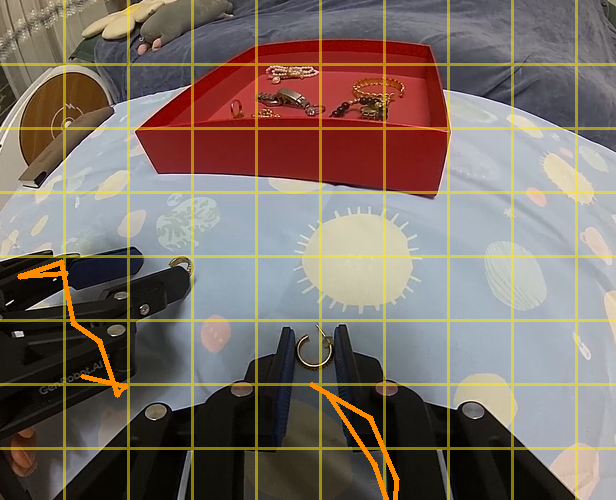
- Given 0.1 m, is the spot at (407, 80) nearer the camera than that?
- No
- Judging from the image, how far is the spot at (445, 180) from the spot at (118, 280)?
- 0.240 m
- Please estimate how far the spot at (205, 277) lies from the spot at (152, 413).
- 0.103 m
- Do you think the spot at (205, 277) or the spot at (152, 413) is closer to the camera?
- The spot at (152, 413)
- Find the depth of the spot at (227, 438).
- 0.057 m
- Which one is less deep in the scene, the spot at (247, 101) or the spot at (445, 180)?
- The spot at (445, 180)
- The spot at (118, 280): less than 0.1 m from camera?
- No
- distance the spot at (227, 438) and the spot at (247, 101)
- 0.339 m
